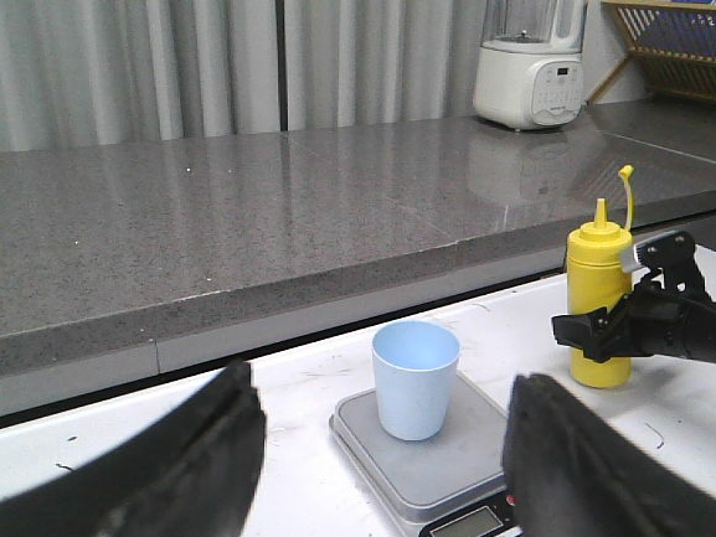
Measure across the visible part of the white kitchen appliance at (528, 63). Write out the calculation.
True size ≈ 21.8 cm
Edges: (479, 63), (580, 65)
Size in pixels = √((580 - 479)² + (65 - 63)²) = 101 px
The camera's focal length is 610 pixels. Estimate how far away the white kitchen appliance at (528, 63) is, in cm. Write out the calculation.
Depth = focal length · true size / size in pixels = 610 · 21.8 / 101 = 131.7 cm
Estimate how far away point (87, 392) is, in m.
0.611
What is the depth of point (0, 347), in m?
0.544
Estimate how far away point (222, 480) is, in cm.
9.1
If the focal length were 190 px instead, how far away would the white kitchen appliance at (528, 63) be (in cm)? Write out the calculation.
Depth = focal length · true size / size in pixels = 190 · 21.8 / 101 = 41.0 cm
